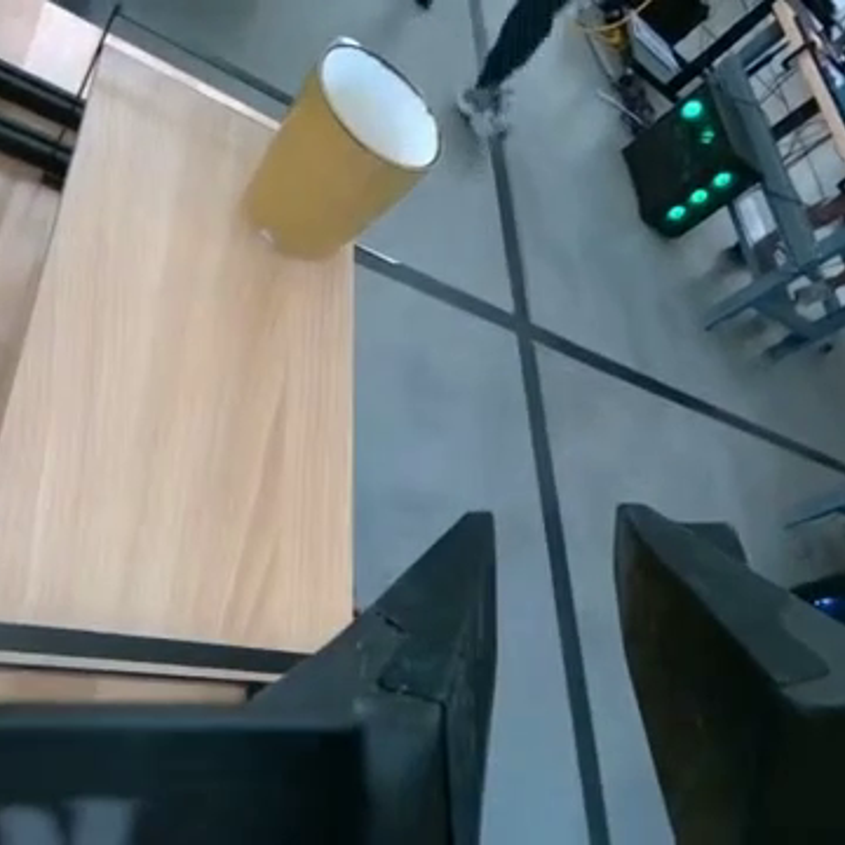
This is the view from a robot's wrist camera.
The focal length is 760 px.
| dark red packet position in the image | Not found. |
